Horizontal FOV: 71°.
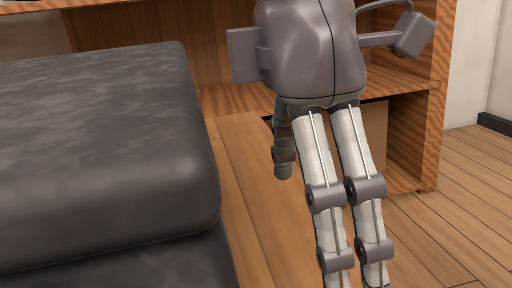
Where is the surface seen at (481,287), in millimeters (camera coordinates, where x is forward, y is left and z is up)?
(1346, -848, -540)

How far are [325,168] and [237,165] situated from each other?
2.114ft

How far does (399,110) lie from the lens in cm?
199.9

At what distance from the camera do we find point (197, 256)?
0.217 m

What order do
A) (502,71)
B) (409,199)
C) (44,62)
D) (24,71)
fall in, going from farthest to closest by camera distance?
(502,71), (409,199), (44,62), (24,71)

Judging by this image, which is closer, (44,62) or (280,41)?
(280,41)

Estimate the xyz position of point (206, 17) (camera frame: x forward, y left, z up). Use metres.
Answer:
(1.914, 0.265, 0.677)

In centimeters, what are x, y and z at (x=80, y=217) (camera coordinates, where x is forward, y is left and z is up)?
(20.1, 9.9, -4.1)

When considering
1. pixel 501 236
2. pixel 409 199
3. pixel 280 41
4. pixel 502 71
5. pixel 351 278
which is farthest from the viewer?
pixel 502 71

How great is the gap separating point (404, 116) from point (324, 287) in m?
1.939

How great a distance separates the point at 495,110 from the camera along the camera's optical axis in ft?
8.661

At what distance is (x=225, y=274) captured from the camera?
21.2cm

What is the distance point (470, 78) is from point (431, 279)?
5.867 feet

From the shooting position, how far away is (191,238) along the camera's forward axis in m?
0.233

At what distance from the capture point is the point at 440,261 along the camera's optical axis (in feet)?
4.882

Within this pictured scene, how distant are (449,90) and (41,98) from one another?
2.771 meters

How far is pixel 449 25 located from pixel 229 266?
1.770m

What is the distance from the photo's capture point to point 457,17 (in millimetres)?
2403

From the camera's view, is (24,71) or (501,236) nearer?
(24,71)

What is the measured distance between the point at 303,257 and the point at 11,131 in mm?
397

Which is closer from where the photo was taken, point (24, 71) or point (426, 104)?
point (24, 71)

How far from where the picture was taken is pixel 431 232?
166.0 centimetres

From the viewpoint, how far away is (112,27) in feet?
6.021
